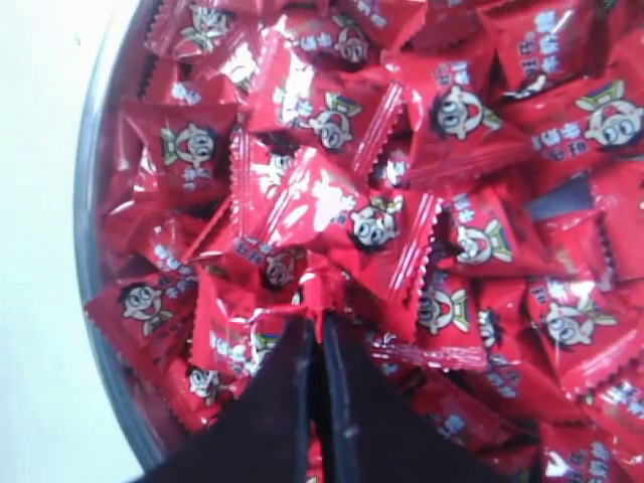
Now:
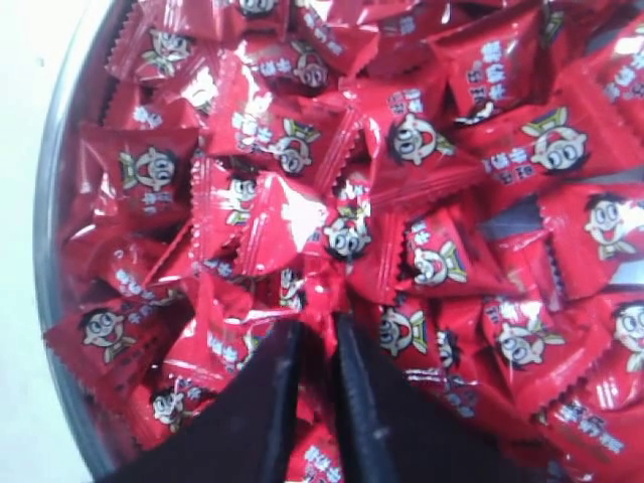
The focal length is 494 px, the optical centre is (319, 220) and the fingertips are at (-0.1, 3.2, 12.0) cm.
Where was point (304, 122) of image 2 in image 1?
[346, 96]
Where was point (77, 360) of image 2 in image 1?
[117, 332]
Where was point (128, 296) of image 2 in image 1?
[165, 271]
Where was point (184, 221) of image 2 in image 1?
[223, 198]
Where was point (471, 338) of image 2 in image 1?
[514, 318]
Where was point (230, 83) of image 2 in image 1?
[272, 57]
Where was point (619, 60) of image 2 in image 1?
out of view
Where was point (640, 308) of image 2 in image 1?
out of view
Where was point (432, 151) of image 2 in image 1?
[477, 125]
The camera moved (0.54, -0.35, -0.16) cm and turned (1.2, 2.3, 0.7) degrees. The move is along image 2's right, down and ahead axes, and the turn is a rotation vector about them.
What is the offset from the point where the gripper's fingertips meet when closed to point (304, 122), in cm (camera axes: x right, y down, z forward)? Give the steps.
In image 1: (346, 96)
Lens distortion: small
With the camera's turn undone = (346, 96) rotated by (-1.2, -2.3, -0.7) degrees = (325, 107)
Parallax in x = 325 - 304 = 21 px
Pixels from centre = 325 - 319 = 6 px
Depth = (focal length * move right - pixels from centre * move ahead) / parallax = (494 * 0.54 - 6 * (-0.16)) / 21 = (266.76 - (-0.96)) / 21 = 267.72 / 21 = 12.7 cm
Right of the camera = (x - centre x) * depth / focal length = (304 - 319) * 12.7 / 494 = -0.4 cm
Down from the camera = (y - centre y) * depth / focal length = (122 - 220) * 12.7 / 494 = -2.5 cm
Offset = (right, down, depth) - fingertips = (-0.4, -2.5, 12.7) - (-0.1, 3.2, 12.0) = (-0.3, -5.7, 0.7) cm
Between the fingers? no
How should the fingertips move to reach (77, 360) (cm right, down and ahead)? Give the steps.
In image 1: (117, 332)
Lens distortion: small, but the point shifts too little to triangulate reliably
Estimated depth ~ 14.7 cm
Right of the camera = (x - centre x) * depth / focal length = (77 - 319) * 14.7 / 494 = -7.2 cm
Down from the camera = (y - centre y) * depth / focal length = (360 - 220) * 14.7 / 494 = 4.2 cm
Offset = (right, down, depth) - fingertips = (-7.2, 4.2, 14.7) - (-0.1, 3.2, 12.0) = (-7.1, 1.0, 2.7) cm
Between the fingers? no
